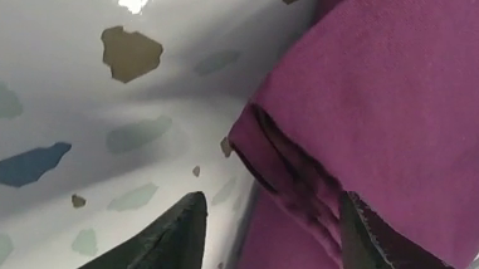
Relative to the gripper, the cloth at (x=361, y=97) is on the right.
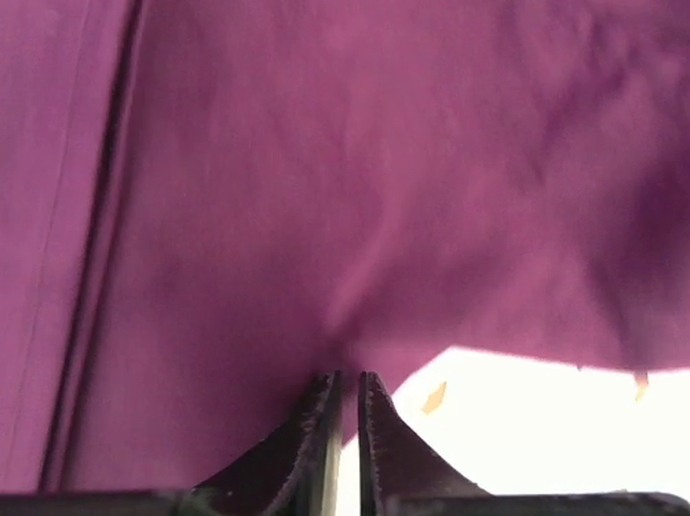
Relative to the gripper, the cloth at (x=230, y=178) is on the left.
